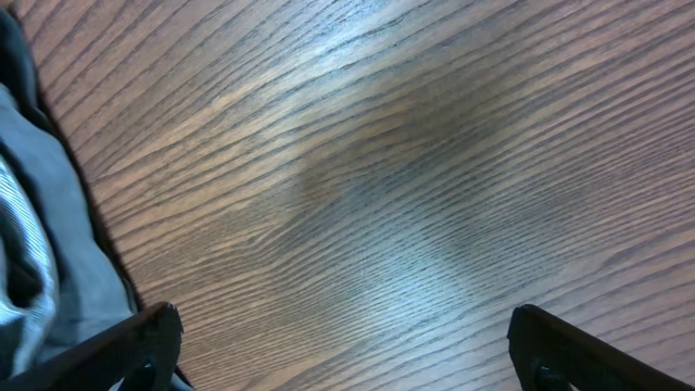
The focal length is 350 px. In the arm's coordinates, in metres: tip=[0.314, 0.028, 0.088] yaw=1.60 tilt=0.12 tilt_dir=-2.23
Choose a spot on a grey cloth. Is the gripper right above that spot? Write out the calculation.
Grey cloth: at (78, 303)
Where the gripper would land: (363, 197)
Offset right in the picture ≈ -0.190 m
Offset up in the picture ≈ -0.086 m
Picture right, in the arm's axes = (cos(yaw), sin(yaw)) = (cos(1.60), sin(1.60)) = (-0.029, 1.000)
Picture up, in the arm's axes = (-sin(yaw), cos(yaw)) = (-1.000, -0.029)
Move = offset right · picture right + offset up · picture up = -0.190 · (-0.029, 1.000) + (-0.086) · (-1.000, -0.029) = (0.092, -0.188) m
New position = tip + move = (0.314, 0.028) + (0.092, -0.188) = (0.406, -0.160) m
Length of the move = √(0.092² + (-0.188)²) = 0.209 m
Lined up (within 0.02 m)? 0.209 ≥ 0.02, so no
